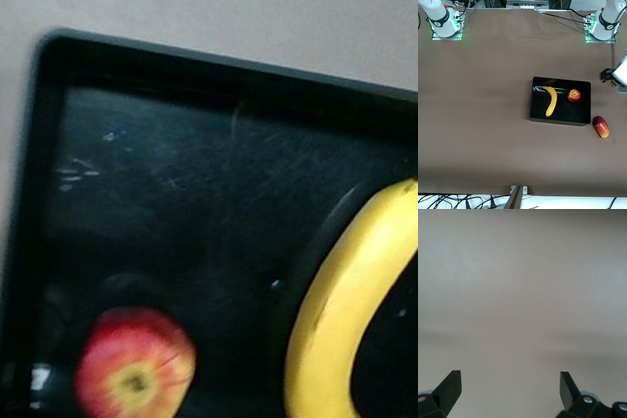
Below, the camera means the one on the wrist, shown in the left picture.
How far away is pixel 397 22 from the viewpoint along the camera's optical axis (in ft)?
1.33

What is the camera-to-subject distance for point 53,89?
356 millimetres

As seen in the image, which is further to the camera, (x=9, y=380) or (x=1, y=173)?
(x=1, y=173)

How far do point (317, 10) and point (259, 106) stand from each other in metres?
0.06

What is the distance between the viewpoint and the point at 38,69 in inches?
11.52

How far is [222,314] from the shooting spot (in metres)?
0.42

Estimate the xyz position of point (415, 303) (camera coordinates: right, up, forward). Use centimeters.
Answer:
(12.9, -6.1, 43.8)

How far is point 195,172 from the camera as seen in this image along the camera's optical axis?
40.1 centimetres

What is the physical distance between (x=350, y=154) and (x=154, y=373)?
178 millimetres

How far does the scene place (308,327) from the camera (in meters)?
0.40

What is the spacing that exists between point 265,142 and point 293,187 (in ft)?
0.11

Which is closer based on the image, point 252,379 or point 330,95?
point 330,95

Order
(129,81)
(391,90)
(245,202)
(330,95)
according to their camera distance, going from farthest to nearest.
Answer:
(245,202) > (129,81) > (330,95) > (391,90)

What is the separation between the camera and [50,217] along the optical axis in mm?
391

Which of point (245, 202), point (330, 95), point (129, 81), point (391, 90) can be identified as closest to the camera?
point (391, 90)

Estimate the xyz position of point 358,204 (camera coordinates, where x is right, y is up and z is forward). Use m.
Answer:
(0.090, 0.002, 0.421)

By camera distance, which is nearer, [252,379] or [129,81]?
[129,81]

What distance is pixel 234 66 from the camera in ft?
0.97

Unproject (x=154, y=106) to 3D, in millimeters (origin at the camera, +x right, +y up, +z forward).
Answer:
(-34, 61, 391)

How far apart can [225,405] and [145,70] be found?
22.4 cm

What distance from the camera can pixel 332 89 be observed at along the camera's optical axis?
1.030 feet

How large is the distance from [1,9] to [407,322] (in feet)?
1.04

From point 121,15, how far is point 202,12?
47 mm
